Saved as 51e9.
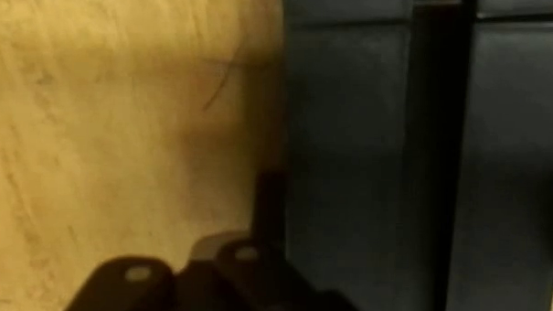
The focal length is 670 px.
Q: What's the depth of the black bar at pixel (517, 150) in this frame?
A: Roughly 0.136 m.
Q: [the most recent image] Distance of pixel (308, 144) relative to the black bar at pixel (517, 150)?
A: Roughly 0.043 m.
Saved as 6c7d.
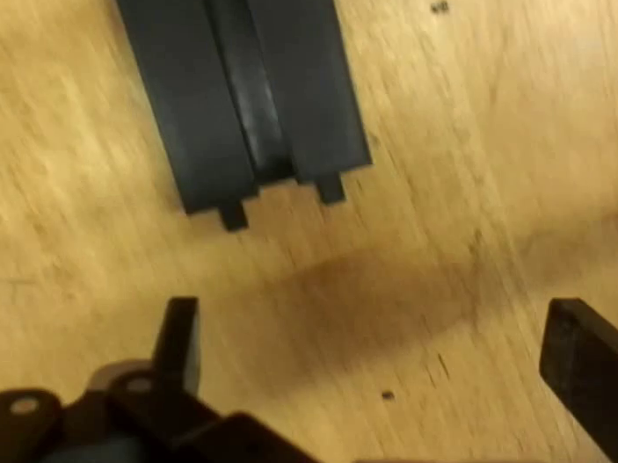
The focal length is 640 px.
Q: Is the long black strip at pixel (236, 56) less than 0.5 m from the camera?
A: Yes.
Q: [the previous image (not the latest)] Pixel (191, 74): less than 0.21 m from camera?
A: Yes.
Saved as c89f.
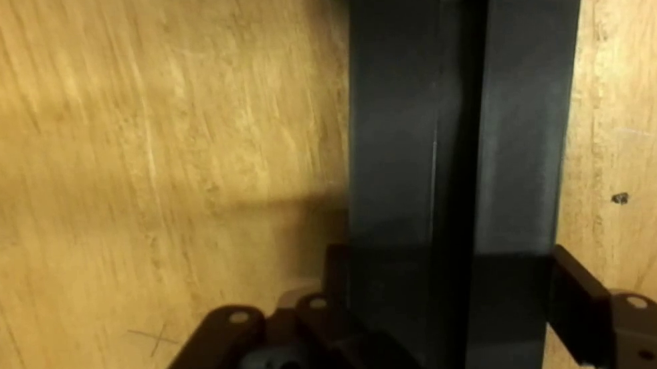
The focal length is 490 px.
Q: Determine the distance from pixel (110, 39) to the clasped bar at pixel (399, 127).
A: Roughly 0.096 m.
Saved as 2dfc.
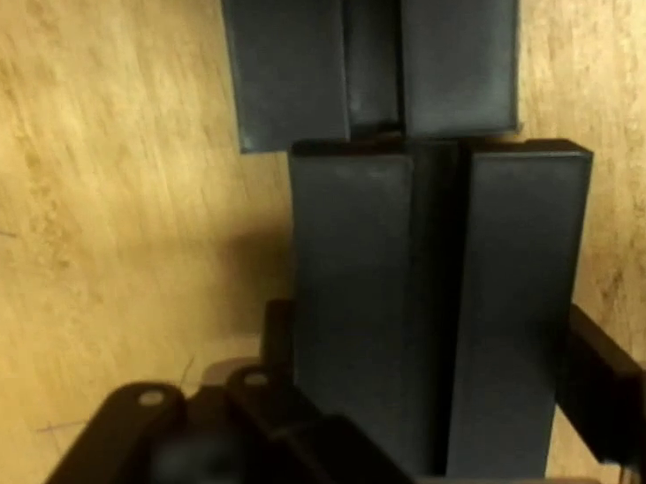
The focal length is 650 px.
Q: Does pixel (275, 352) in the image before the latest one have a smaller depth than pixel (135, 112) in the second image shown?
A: Yes.
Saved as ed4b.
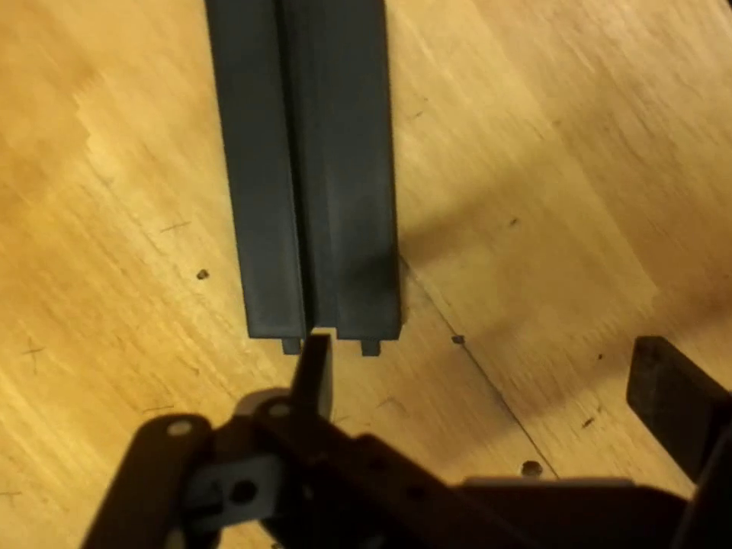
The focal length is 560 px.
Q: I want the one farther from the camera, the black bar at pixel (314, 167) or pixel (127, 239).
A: Pixel (127, 239).
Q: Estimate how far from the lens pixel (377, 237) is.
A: Roughly 0.214 m.
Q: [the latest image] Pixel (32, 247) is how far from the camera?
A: Roughly 0.255 m.
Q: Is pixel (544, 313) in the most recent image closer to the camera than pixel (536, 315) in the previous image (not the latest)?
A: No.
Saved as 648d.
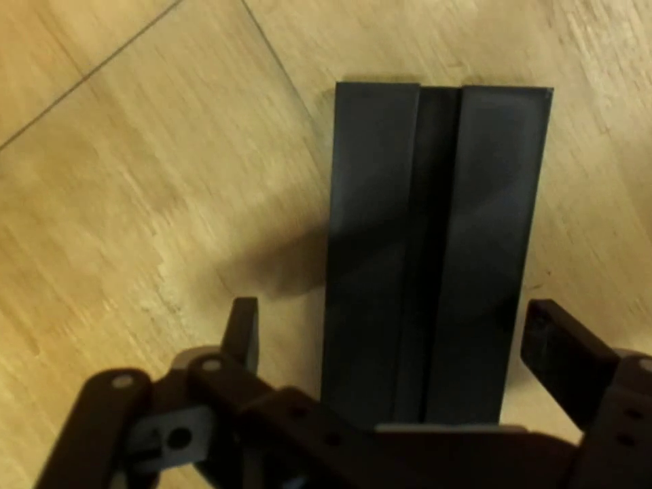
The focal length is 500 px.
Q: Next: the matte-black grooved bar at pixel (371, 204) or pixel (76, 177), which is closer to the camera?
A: The matte-black grooved bar at pixel (371, 204).
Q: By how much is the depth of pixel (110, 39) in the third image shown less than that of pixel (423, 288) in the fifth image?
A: 0.069 m.
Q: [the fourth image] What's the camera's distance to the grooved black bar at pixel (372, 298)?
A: Roughly 0.138 m.
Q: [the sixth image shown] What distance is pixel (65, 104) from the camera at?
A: Roughly 0.174 m.
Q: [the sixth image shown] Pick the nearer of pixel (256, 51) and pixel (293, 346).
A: Pixel (256, 51).
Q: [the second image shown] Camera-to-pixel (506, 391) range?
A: Roughly 0.257 m.
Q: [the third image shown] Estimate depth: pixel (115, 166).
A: Roughly 0.171 m.
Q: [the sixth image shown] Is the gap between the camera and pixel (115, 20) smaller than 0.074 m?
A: No.
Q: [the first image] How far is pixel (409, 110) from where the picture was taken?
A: Roughly 0.144 m.
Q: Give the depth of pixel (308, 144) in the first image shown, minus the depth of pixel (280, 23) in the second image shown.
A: -0.065 m.
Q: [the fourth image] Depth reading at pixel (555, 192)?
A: Roughly 0.133 m.
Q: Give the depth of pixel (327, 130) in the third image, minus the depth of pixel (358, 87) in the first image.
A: 0.035 m.
